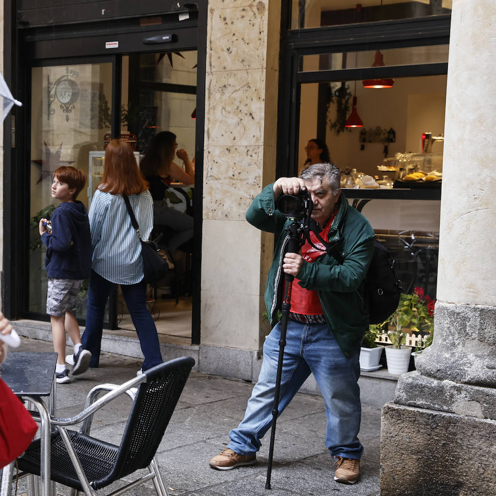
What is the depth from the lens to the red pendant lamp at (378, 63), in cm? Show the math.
Edges: (378, 50), (378, 88)
Physical size across the line of sight ≈ 38.2 cm
Apparent size = 88 − 50 = 38 px
Focal length ≈ 840 px
Distance = focal length × physical size / apparent size = 840 × 38.2 / 38 = 844.4 cm
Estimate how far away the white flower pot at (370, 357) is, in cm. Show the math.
Edges: (371, 347), (371, 371)
Physical size across the line of sight ≈ 18.7 cm
Apparent size = 371 − 347 = 24 px
Distance = focal length × physical size / apparent size = 840 × 18.7 / 24 = 654.5 cm
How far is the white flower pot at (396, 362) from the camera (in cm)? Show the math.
Edges: (400, 345), (400, 374)
Physical size across the line of sight ≈ 22.3 cm
Apparent size = 374 − 345 = 29 px
Distance = focal length × physical size / apparent size = 840 × 22.3 / 29 = 645.9 cm
